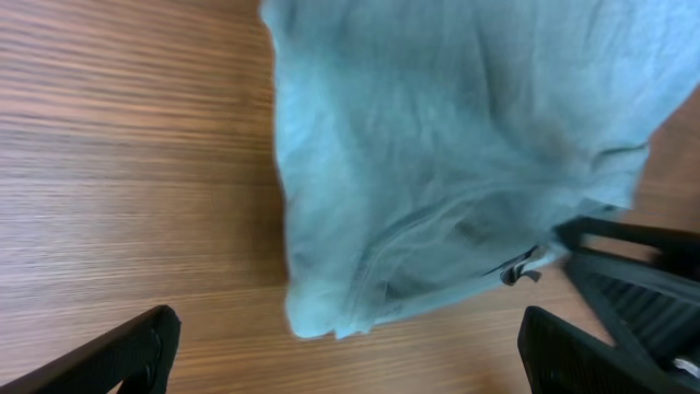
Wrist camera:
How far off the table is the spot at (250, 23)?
0 mm.
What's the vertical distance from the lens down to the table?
147 mm.
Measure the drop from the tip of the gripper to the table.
89 mm.
